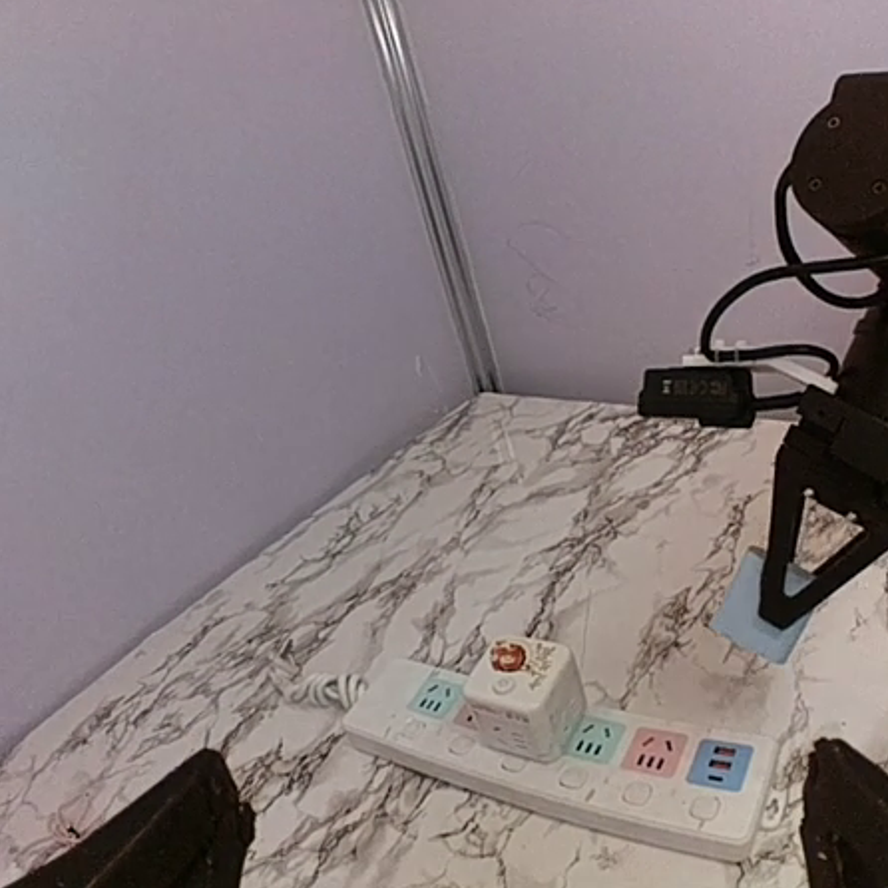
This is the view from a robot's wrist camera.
Measured from the fingertips, the white socket block at column 526, row 697 is twenty-nine centimetres away.
